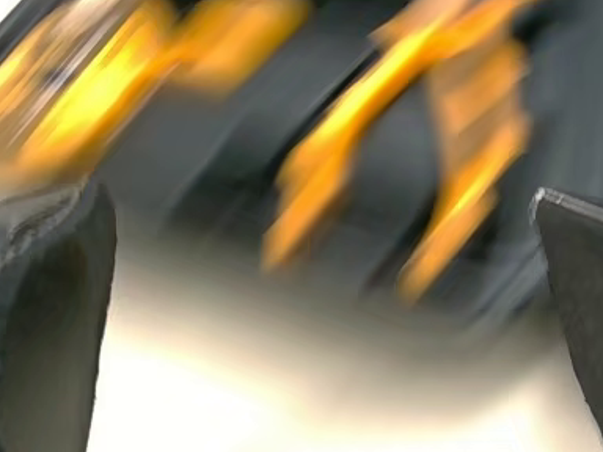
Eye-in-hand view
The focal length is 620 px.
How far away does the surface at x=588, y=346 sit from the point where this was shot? Approximately 0.084 meters
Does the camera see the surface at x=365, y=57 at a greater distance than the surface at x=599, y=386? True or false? True
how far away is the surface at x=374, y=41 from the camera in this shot Approximately 0.160 meters
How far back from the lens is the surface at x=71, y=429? Approximately 0.074 meters
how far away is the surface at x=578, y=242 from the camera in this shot Approximately 0.084 meters
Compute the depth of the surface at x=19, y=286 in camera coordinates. Approximately 0.062 meters
